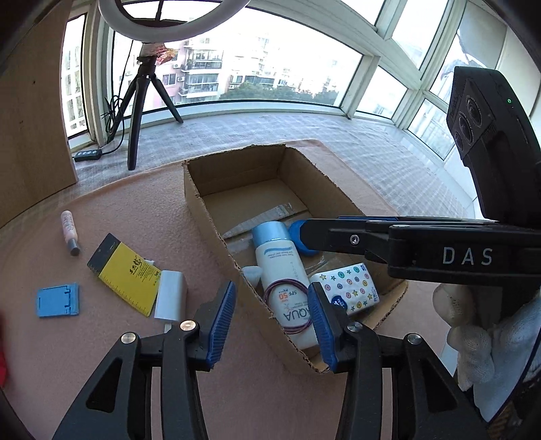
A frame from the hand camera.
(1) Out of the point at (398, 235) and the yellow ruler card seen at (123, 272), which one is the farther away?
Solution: The yellow ruler card seen at (123, 272) is farther.
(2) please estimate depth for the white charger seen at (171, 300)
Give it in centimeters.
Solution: Close to 15.8 cm.
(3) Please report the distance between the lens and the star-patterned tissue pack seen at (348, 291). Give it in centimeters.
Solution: Maybe 20.4 cm.
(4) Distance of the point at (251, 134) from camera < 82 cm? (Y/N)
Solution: Y
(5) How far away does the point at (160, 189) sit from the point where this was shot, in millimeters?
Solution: Roughly 271 mm from the viewpoint.
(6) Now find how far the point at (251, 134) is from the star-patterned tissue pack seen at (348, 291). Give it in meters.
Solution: Estimated: 0.389 m.
